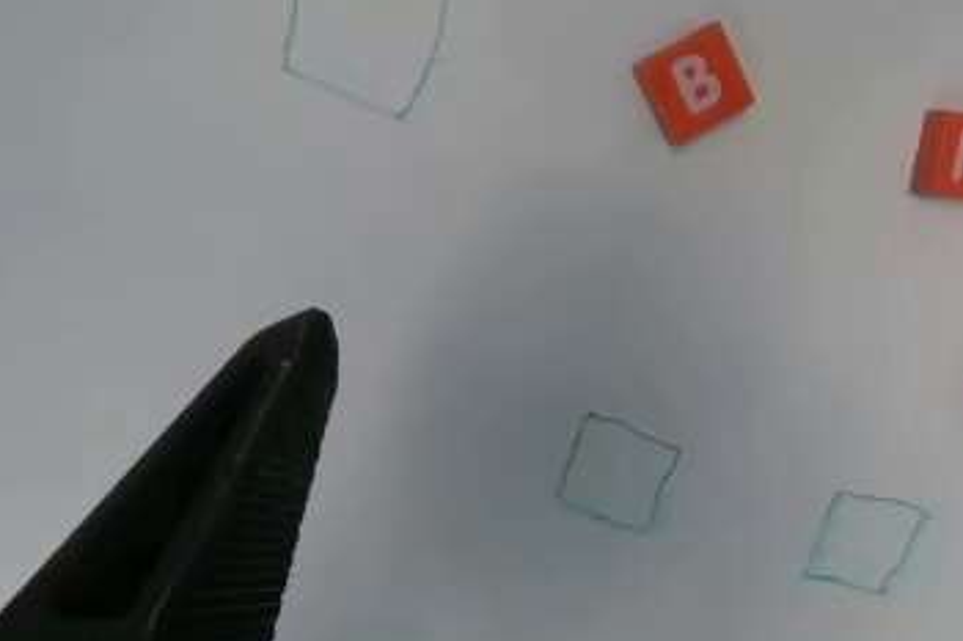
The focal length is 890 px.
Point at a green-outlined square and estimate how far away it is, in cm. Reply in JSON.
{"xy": [870, 526], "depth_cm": 36.6}
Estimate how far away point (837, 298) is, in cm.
33.7
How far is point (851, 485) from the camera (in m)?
0.359
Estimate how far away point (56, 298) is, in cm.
28.7
